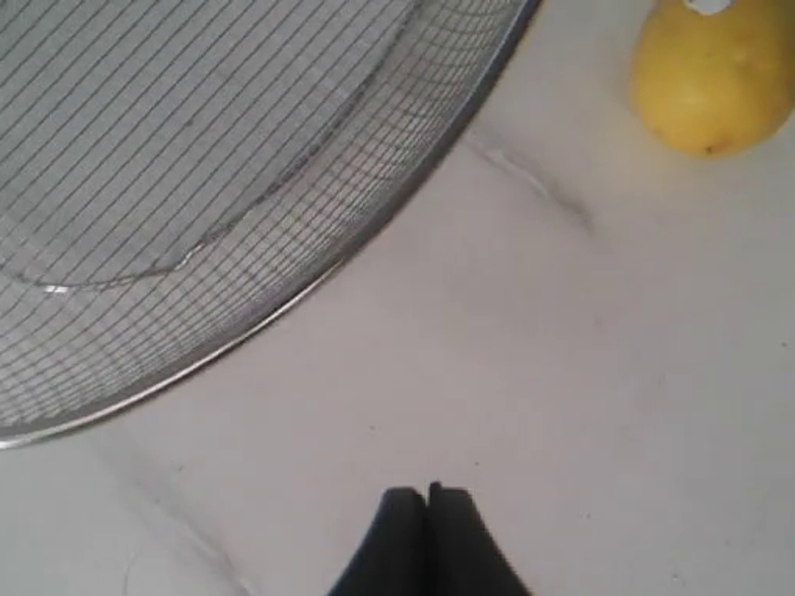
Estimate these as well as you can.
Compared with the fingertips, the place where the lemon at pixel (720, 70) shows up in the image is higher.
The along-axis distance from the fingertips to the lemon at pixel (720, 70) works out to 15 cm.
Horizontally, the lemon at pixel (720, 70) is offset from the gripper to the right.
